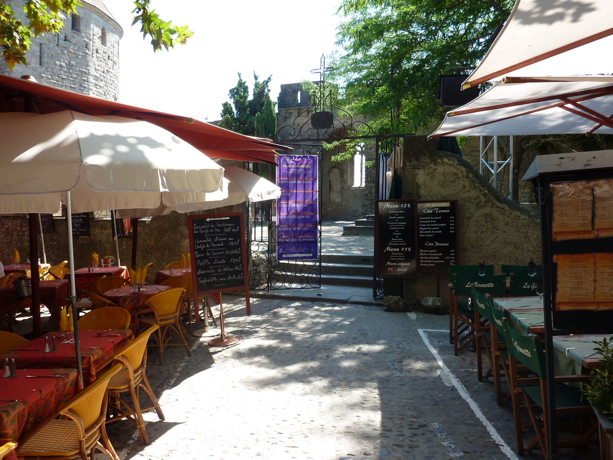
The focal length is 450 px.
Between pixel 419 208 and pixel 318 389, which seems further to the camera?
pixel 419 208

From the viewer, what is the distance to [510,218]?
6902 millimetres

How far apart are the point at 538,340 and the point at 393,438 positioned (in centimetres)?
133

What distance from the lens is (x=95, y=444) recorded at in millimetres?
2609

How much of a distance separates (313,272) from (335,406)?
19.8ft

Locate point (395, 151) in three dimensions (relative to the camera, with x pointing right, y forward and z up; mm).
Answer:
(1564, 7926, 1376)

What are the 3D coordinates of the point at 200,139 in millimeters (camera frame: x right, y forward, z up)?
(-1137, 4834, 972)

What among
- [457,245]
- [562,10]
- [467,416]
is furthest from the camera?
[457,245]

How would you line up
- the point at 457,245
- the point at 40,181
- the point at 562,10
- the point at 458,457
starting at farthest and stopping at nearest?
the point at 457,245
the point at 458,457
the point at 40,181
the point at 562,10

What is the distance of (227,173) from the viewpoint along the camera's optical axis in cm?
583

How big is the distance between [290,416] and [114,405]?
53.9 inches

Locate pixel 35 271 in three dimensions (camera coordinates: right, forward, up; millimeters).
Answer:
(-2171, 3582, -332)

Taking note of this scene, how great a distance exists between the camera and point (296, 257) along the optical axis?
8662 millimetres

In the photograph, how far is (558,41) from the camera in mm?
1833

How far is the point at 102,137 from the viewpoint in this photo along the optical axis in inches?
101

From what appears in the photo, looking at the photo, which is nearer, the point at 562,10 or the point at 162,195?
the point at 562,10

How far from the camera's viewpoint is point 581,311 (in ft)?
8.58

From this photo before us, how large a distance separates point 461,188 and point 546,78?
4.96 metres

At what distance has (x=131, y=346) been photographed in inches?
124

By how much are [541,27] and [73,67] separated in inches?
903

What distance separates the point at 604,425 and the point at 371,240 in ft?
39.0

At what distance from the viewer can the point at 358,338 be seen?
584 centimetres

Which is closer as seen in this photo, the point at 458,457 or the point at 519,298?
the point at 458,457
